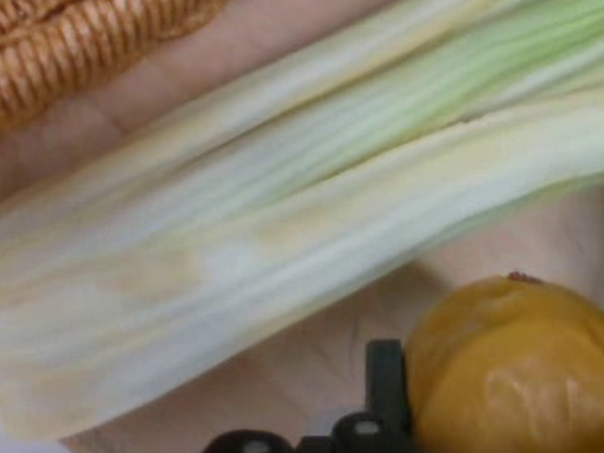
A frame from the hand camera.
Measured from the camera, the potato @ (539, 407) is 6 in away.
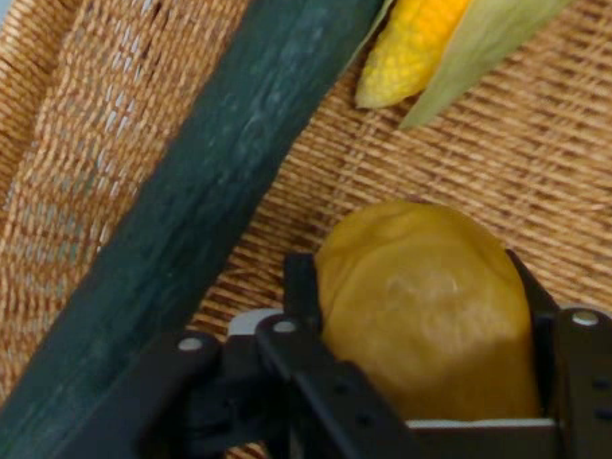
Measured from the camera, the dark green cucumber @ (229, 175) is 10 in away.
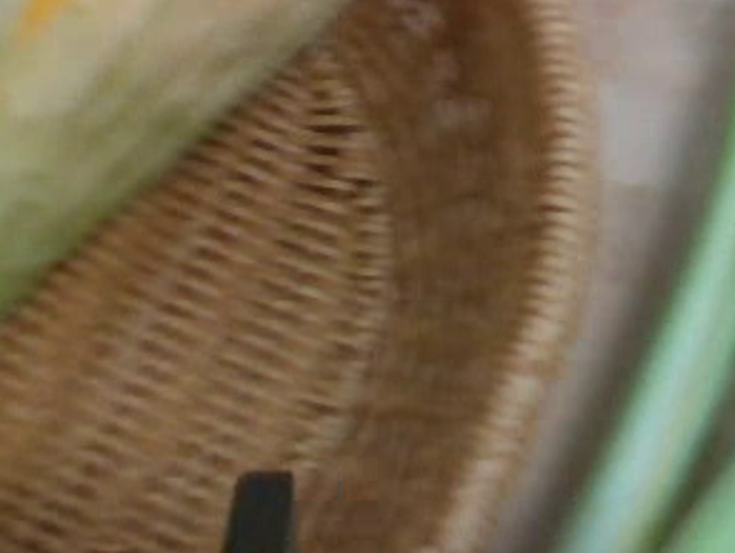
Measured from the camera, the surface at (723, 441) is 13 in away.
